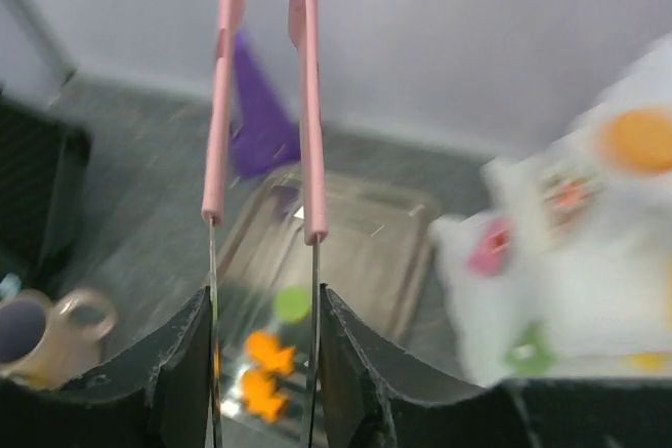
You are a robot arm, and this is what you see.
(1) left or right to line up w/ the round orange pastry at (648,138)? Tell me briefly.
Solution: The round orange pastry at (648,138)? right.
(2) From the tips of the fingers, how far is it to the pink pastry at (486,261)? Measure in inches. Tell me briefly.
Solution: Close to 16.7 inches.
(3) Estimate how much forward motion is left before the fingertips draw level with the round orange pastry at (648,138). Measure in inches. Tell me briefly.
Solution: It's 5.7 inches.
